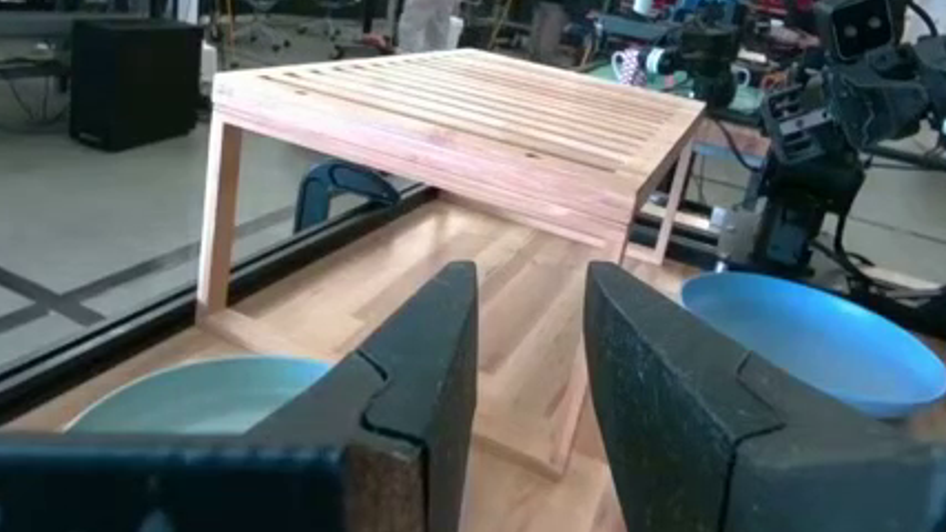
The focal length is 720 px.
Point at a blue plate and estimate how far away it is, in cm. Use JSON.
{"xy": [827, 340], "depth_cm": 60.5}
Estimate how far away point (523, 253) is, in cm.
69.6
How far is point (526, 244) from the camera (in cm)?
72.3
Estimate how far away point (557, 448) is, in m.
0.390
